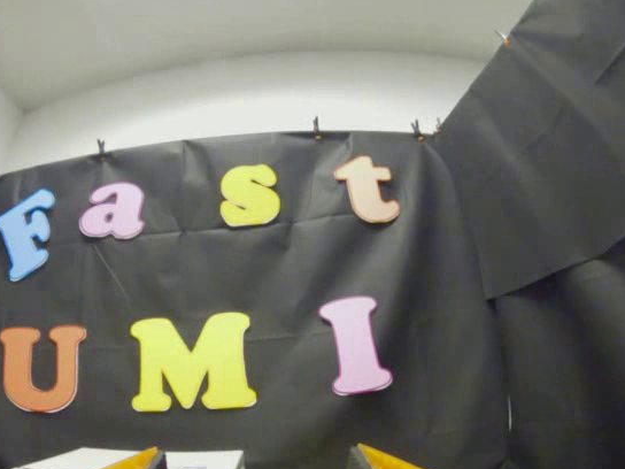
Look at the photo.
Question: need distance the surface at column 439, row 94 to the surface at column 4, row 95
(Unit: feet)
Answer: 8.9

Question: I'd like the distance from the camera to the surface at column 46, row 363. (Unit: feet)
Answer: 2.6

Question: camera to the surface at column 7, row 87 distance pls
(Unit: feet)
Answer: 5.3

Question: What's the distance to the surface at column 439, row 94 from the camera position in feet?
Answer: 6.5

Question: Tell me how far into the scene the surface at column 80, row 97 sits, measured from the camera. (Unit: feet)
Answer: 6.2

Question: Give an estimate of the distance between the surface at column 238, row 315 and the surface at column 7, row 87. (Unit: feet)
Answer: 7.8

Question: Which is closest to the camera between the surface at column 4, row 95 and the surface at column 400, row 302?
Answer: surface at column 400, row 302

